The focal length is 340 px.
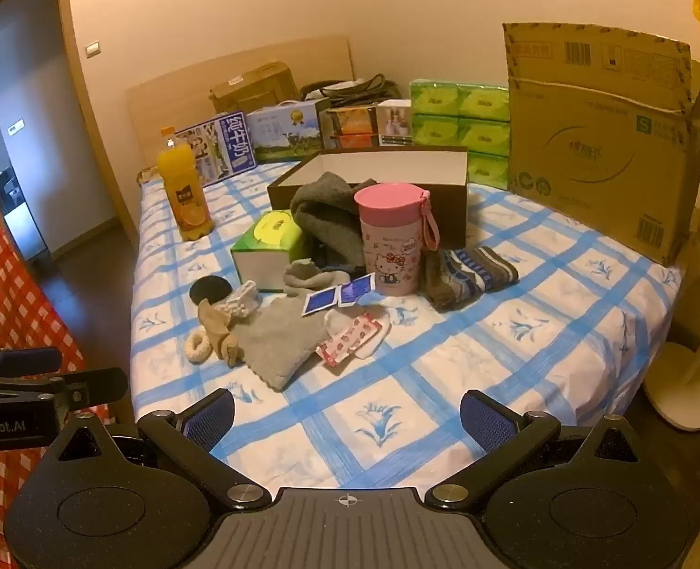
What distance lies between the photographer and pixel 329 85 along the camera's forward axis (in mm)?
1801

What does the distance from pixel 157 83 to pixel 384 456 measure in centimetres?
197.4

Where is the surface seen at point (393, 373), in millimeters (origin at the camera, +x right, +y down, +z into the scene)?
(49, 98, 378)

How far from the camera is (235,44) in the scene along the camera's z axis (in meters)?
1.553

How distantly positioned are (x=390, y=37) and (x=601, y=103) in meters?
1.486

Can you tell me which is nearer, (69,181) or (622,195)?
(622,195)

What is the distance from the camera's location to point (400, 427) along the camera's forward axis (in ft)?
1.050

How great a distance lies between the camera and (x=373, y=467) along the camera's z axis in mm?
285

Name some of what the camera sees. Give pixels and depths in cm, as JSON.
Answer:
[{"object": "tan stocking", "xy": [217, 331], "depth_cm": 42.3}, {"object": "green tissue box", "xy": [267, 247], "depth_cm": 49.1}, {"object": "dark grey towel", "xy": [327, 215], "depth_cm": 51.6}, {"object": "striped sock", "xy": [470, 271], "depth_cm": 47.4}, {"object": "cream scrunchie", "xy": [197, 346], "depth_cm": 45.2}, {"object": "pink-lidded cup", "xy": [393, 238], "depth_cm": 44.1}]

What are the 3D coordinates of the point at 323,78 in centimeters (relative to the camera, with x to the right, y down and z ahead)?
(-15.9, -125.7, 186.1)

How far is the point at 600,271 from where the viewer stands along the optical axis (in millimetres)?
459

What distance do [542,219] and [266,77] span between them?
1.536 meters

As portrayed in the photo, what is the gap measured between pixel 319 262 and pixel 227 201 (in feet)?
1.728

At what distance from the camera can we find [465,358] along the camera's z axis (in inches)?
14.86

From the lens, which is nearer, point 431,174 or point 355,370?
point 355,370

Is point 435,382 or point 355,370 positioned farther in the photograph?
point 355,370

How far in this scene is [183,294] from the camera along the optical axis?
22.54 inches

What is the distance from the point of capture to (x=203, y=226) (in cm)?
76.2
